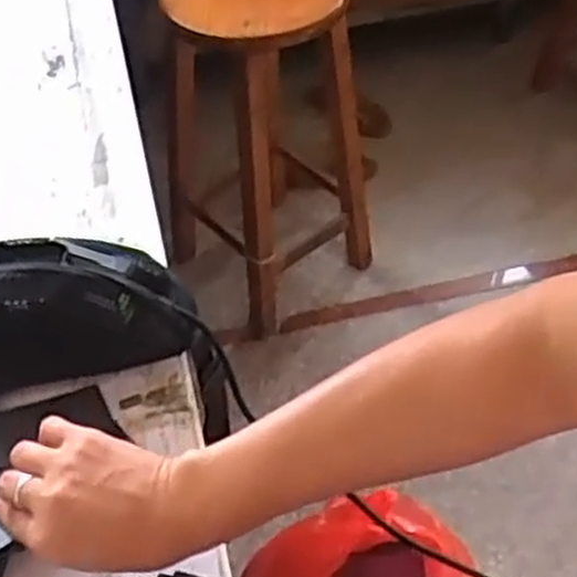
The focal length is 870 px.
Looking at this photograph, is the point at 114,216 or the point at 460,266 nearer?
the point at 114,216

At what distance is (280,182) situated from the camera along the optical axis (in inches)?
71.18

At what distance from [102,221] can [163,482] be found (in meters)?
0.345

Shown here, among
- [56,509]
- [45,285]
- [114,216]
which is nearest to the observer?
[56,509]

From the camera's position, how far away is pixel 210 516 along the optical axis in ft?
1.614

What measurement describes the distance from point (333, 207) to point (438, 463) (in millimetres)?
1410

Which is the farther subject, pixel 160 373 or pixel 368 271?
pixel 368 271

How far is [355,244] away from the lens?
5.657 ft

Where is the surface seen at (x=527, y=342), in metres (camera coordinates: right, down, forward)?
(0.116, 0.026, 0.431)

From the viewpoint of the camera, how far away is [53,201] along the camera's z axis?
78.5 cm

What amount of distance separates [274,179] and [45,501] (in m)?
1.360

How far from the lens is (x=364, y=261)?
1760 millimetres

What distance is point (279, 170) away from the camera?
5.841ft

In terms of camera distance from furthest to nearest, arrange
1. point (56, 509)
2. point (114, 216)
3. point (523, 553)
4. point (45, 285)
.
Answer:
point (523, 553) → point (114, 216) → point (45, 285) → point (56, 509)

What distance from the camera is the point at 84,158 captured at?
81.7 cm

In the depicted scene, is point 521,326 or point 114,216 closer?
point 521,326

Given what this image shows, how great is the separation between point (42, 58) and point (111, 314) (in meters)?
0.440

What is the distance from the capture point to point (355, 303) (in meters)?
1.687

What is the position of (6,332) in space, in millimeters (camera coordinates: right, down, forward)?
(-203, 31, 619)

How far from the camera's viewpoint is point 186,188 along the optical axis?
169.9 cm

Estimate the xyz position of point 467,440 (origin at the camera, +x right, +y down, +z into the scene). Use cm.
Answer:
(9.1, 7.8, 45.6)

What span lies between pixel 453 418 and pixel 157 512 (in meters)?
0.173

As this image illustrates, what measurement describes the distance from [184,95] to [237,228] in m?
0.299
